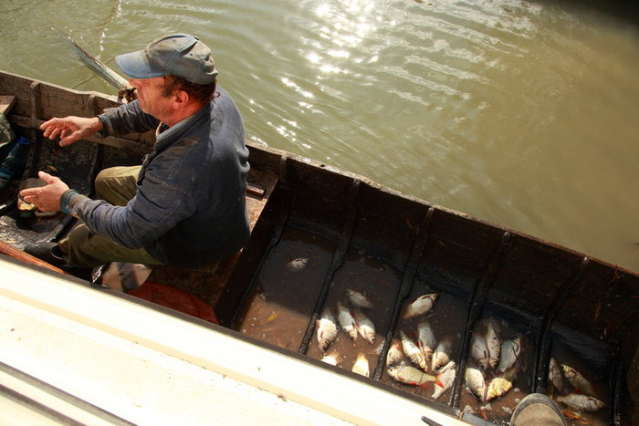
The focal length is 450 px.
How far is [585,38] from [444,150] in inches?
195

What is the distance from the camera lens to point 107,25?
8.30m

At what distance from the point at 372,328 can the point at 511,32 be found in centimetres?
773

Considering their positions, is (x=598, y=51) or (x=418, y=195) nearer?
(x=418, y=195)

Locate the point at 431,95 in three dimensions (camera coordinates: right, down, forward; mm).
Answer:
(1936, -2039, 7789)

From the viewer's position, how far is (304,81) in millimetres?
7777

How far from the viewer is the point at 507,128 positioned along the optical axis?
7.42 meters

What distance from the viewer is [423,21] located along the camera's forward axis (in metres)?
9.08

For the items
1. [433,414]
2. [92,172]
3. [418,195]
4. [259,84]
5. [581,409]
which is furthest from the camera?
[259,84]

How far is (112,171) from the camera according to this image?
390 centimetres

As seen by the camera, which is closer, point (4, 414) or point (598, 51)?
point (4, 414)

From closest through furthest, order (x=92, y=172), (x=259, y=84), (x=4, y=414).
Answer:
(x=4, y=414) → (x=92, y=172) → (x=259, y=84)

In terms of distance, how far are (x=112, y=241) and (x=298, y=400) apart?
198 cm

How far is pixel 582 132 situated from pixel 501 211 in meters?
2.48

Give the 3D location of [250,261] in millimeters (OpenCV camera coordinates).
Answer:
(-641, 450, 4184)

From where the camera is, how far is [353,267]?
4.48 meters

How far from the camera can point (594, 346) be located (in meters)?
4.09

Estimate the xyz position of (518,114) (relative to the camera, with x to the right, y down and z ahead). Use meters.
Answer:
(3.40, -1.68, 7.67)

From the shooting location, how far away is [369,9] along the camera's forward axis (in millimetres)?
9102

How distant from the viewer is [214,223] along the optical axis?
119 inches

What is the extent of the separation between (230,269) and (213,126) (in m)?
1.46

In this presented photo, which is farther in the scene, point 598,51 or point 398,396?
point 598,51

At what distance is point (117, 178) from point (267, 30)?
5.86 metres
